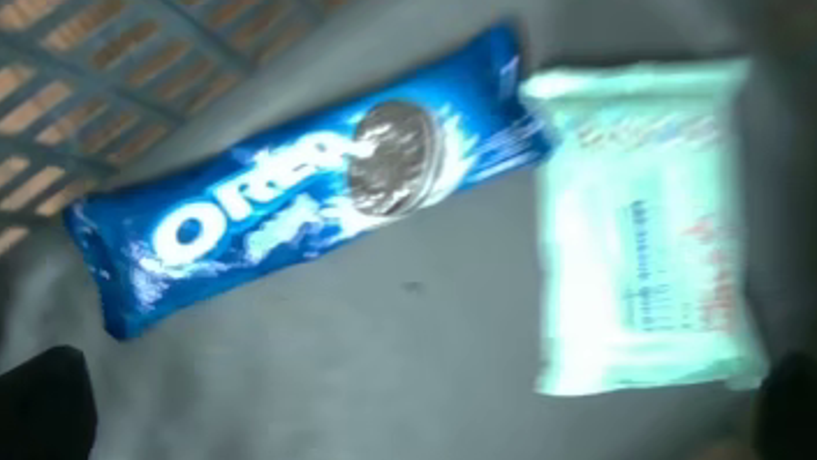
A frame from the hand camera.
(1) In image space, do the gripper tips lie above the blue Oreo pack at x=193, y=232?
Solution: no
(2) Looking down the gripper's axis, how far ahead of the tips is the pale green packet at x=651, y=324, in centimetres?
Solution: 15.4
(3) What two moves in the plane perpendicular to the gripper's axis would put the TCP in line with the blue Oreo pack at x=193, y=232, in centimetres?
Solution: left: 9.4 and down: 10.2
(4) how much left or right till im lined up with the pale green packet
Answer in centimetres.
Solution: right: 8.8
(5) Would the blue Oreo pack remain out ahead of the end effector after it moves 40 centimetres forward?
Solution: no
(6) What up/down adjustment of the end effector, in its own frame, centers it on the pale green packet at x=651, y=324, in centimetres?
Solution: down: 12.2
